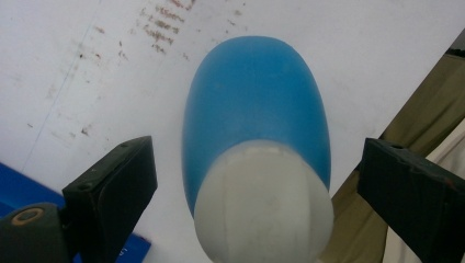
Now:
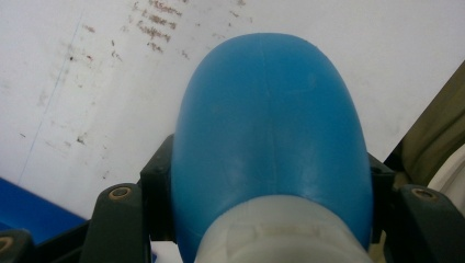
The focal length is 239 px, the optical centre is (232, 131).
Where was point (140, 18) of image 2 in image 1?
[147, 22]
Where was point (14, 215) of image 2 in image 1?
[19, 199]
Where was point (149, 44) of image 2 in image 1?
[154, 46]
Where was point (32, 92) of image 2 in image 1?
[42, 85]
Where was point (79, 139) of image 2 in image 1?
[83, 131]
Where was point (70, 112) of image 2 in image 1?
[77, 105]
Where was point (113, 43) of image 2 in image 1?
[121, 43]
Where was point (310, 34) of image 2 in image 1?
[298, 43]
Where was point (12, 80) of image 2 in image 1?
[24, 74]
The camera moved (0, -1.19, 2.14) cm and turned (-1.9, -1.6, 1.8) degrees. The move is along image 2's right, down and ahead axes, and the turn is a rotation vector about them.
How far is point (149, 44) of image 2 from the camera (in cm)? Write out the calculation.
In image 1: (154, 46)
Lens distortion: small
With the camera's turn undone = (154, 46) rotated by (1.9, 1.6, -1.8) degrees = (158, 40)
Shift in x = 158 - 149 = 9 px, too small to triangulate
Estimated depth ~ 20.6 cm
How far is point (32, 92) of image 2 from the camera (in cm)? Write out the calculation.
In image 1: (42, 85)
Lens distortion: small
With the camera's turn undone = (42, 85) rotated by (1.9, 1.6, -1.8) degrees = (50, 84)
Shift in x = 50 - 32 = 18 px
Pixels from centre = 50 - 232 = -182 px
Depth = (focal length * move right - pixels from centre * move ahead) / shift = (239 * 0 - (-182) * 2.14) / 18 = (0 - (-389.48)) / 18 = 389.48 / 18 = 21.6 cm
